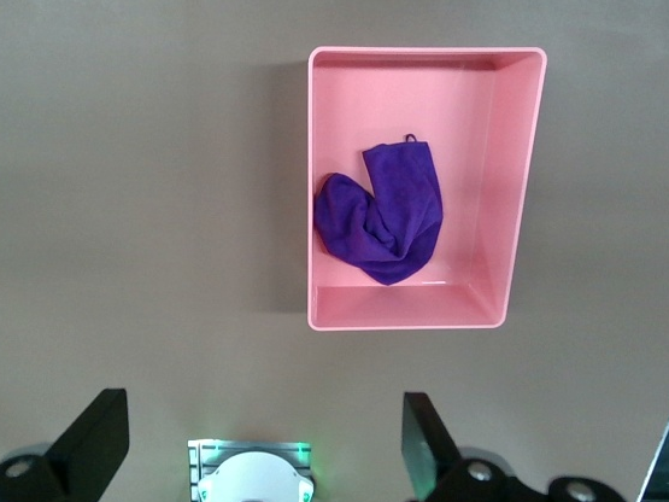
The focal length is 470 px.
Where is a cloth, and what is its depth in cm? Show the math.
Location: (385, 234)
Edges: (324, 242), (439, 190)
Size in pixels = sqrt((439 - 324)^2 + (242 - 190)^2) = 126 px
True size: about 16.0 cm
Distance = focal length * true size / size in pixels = 470 * 16.0 / 126 = 59.7 cm
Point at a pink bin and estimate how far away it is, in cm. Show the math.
Location: (468, 101)
Edges: (309, 188), (525, 190)
Size in pixels = sqrt((525 - 309)^2 + (190 - 188)^2) = 216 px
True size: about 25.6 cm
Distance = focal length * true size / size in pixels = 470 * 25.6 / 216 = 55.7 cm
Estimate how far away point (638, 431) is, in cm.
75.3
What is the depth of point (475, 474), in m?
0.102
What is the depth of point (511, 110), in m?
0.534
